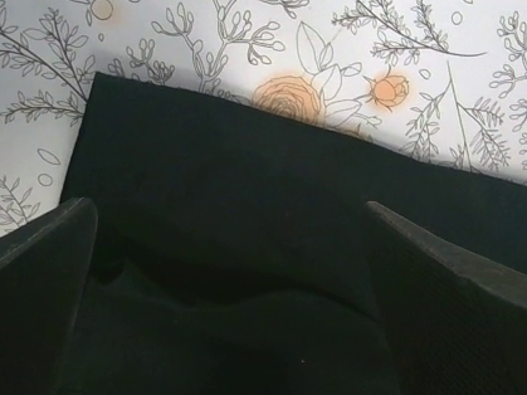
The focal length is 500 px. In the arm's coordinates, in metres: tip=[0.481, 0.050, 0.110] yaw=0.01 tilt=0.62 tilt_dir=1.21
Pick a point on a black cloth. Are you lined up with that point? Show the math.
Black cloth: pixel (228, 331)
Where the gripper would land if lowered straight down: (178, 133)
Offset right in the picture ≈ 0.024 m
Offset up in the picture ≈ -0.112 m
Picture right, in the arm's axes = (cos(yaw), sin(yaw)) = (cos(0.01), sin(0.01)) = (1.000, 0.010)
Picture up, in the arm's axes = (-sin(yaw), cos(yaw)) = (-0.010, 1.000)
Move = offset right × picture right + offset up × picture up = 0.024 × (1.000, 0.010) + (-0.112) × (-0.010, 1.000) = (0.025, -0.112) m
New position = tip + move = (0.481, 0.050) + (0.025, -0.112) = (0.506, -0.062) m
Length of the move = √(0.025² + (-0.112)²) = 0.115 m
Lined up (within 0.02 m)? 0.115 ≥ 0.02, so no
